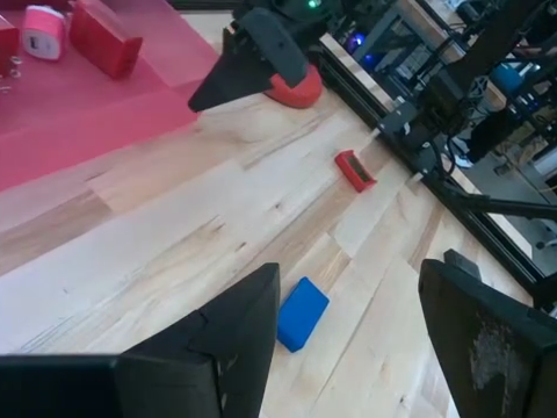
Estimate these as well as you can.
(1) If we cropped this photo down to only its left half, would the part of the translucent pink plastic tray @ (30, 145) still be in it?
1: yes 2: no
Solution: 1
(2) If only the left half of the picture were blacked out, would the translucent pink plastic tray @ (30, 145) be mostly blacked out too?
1: yes 2: no
Solution: 1
